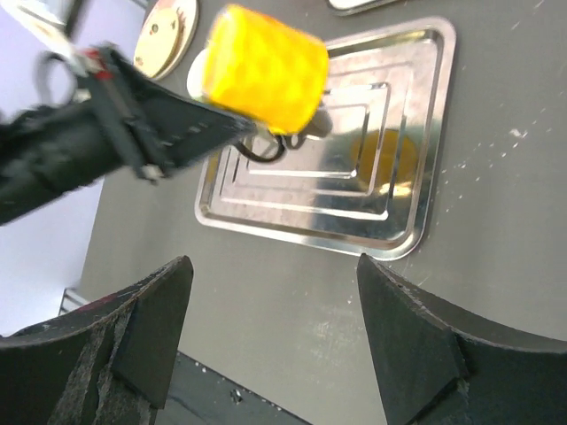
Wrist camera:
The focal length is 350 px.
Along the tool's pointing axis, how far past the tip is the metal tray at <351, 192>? The metal tray at <351, 192>: 18.9 cm.
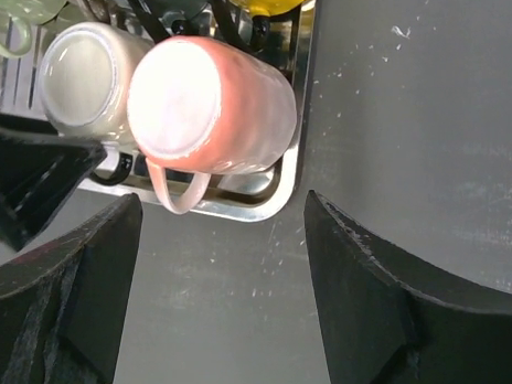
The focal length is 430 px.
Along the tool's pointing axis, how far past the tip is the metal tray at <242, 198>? The metal tray at <242, 198>: 10.4 cm.
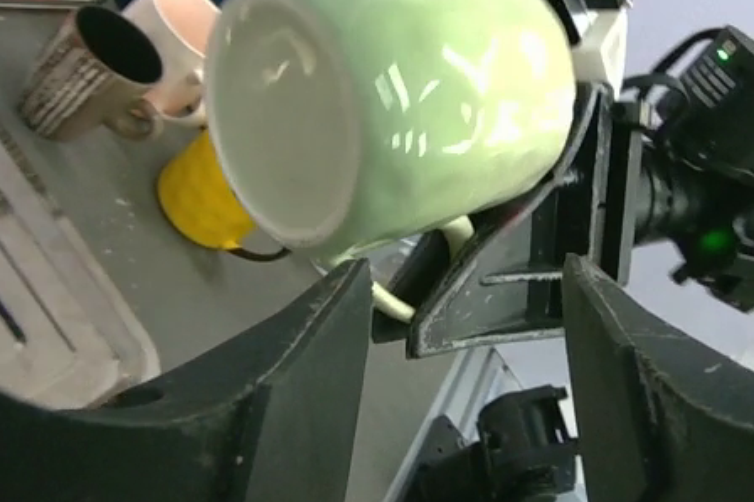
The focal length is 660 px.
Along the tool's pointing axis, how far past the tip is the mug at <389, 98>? The mug at <389, 98>: 3.8 cm.
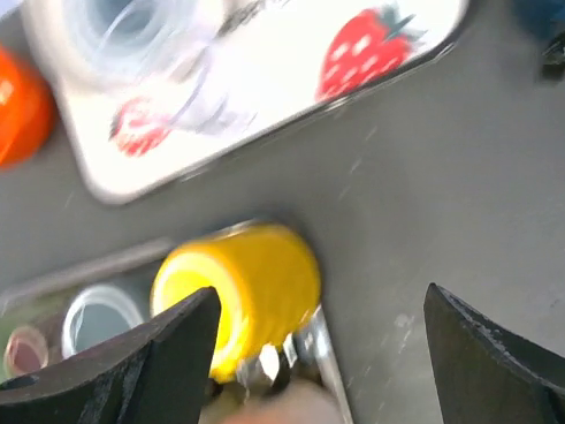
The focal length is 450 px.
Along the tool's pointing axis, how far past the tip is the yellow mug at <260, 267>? The yellow mug at <260, 267>: 8.9 cm.
